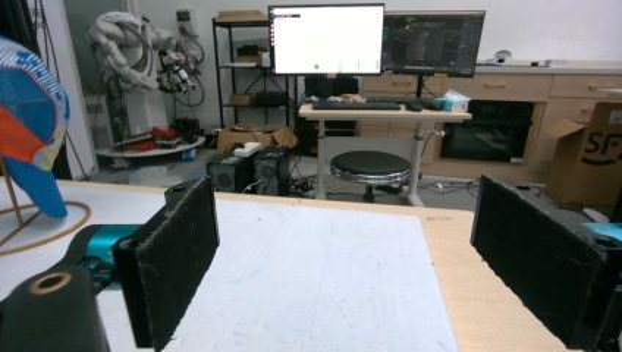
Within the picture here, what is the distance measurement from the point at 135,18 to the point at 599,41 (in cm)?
383.6

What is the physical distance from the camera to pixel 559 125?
2.130 m

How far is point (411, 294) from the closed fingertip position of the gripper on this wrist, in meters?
0.258

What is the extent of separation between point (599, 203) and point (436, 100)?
1247mm

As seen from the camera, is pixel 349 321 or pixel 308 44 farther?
pixel 308 44

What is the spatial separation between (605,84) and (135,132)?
3757mm

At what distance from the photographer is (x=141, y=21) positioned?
9.111 ft

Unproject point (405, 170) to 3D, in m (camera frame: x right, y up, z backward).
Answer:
(0.360, 0.017, -1.216)

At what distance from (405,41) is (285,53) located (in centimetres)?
66.6

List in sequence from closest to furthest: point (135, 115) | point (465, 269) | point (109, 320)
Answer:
point (109, 320) → point (465, 269) → point (135, 115)

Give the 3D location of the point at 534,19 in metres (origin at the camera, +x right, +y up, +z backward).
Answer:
(1.850, 1.289, -2.619)

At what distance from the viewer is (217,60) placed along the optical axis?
306.0 centimetres

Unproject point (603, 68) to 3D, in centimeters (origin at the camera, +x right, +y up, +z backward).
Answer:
(201.0, 73.8, -218.1)

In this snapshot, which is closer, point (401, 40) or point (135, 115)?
point (401, 40)

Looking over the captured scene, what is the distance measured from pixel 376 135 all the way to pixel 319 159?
722mm

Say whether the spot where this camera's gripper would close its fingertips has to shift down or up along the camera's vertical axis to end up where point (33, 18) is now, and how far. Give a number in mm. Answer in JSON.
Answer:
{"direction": "up", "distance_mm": 608}

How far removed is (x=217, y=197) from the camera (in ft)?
1.842

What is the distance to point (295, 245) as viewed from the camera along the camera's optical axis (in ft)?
1.348

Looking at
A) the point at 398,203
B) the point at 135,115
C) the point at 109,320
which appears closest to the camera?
the point at 109,320

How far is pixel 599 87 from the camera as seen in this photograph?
2171 millimetres

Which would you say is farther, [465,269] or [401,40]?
[401,40]

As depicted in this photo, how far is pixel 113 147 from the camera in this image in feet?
9.098

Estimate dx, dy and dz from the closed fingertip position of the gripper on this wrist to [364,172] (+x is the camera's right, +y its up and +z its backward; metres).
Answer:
(0.190, 0.018, -1.076)

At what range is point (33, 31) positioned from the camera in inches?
46.55

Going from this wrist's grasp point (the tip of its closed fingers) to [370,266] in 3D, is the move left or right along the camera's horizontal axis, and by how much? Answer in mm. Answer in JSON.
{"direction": "right", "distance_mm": 60}

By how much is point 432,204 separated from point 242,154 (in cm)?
127.9

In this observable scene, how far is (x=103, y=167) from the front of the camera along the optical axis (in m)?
2.748
